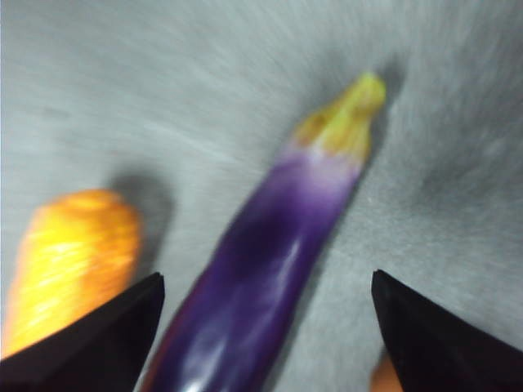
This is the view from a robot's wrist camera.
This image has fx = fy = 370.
Q1. From the camera's view, would pushing the corn on its right side make it slide toward the eggplant?
A1. no

Q2. To hold on to the corn with a single half-width crop, which side should I cut away, left or right?
A2. right

